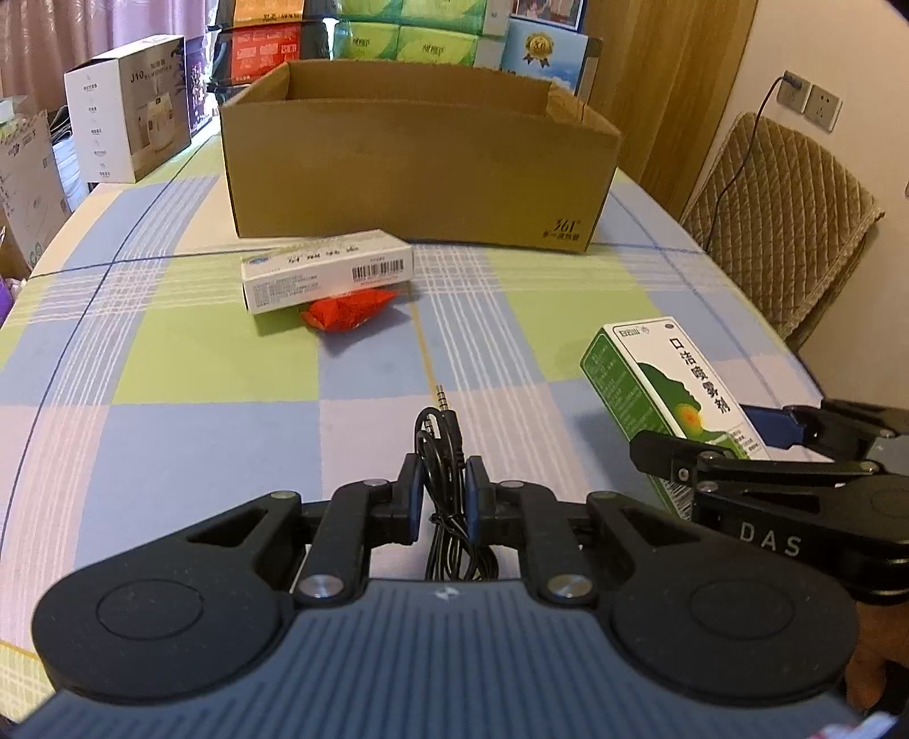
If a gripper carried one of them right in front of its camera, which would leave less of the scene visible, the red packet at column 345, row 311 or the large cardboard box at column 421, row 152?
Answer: the large cardboard box
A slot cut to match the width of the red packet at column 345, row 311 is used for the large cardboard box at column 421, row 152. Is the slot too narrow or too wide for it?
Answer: too narrow
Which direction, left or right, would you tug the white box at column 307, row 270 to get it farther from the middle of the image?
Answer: left
